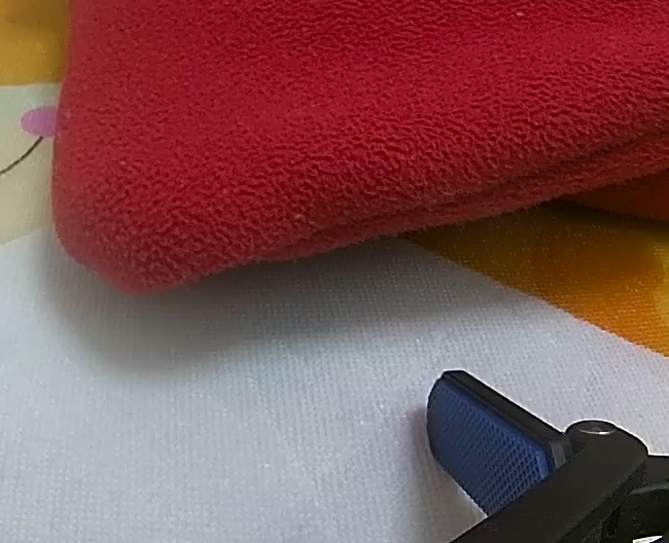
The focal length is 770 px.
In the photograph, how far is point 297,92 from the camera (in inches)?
6.23

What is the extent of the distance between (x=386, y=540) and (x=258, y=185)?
0.075 m

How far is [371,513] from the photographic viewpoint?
0.150 meters

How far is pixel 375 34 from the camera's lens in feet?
0.536

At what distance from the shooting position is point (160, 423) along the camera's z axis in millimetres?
158

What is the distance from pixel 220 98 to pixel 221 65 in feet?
0.035

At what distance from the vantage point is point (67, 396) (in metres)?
0.157

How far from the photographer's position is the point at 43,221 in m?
0.189

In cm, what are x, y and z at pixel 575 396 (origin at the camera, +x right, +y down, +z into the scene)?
(6.1, 3.1, 18.3)

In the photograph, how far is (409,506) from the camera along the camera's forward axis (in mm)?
152

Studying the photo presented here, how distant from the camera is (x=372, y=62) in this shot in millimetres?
161

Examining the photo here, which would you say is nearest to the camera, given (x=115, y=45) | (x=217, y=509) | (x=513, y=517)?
(x=513, y=517)

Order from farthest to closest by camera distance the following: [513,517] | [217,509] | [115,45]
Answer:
1. [115,45]
2. [217,509]
3. [513,517]

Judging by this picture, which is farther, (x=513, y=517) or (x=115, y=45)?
(x=115, y=45)

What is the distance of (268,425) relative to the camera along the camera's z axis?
162mm

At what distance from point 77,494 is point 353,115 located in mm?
94

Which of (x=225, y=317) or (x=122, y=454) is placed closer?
(x=122, y=454)

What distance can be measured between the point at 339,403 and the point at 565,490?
8.7 cm

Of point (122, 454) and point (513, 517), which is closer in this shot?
point (513, 517)

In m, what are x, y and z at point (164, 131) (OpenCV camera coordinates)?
(-0.035, -0.029, 0.155)

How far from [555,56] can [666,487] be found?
0.096m

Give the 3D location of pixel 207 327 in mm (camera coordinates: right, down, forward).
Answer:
(-30, 13, 178)

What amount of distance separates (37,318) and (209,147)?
0.197 ft
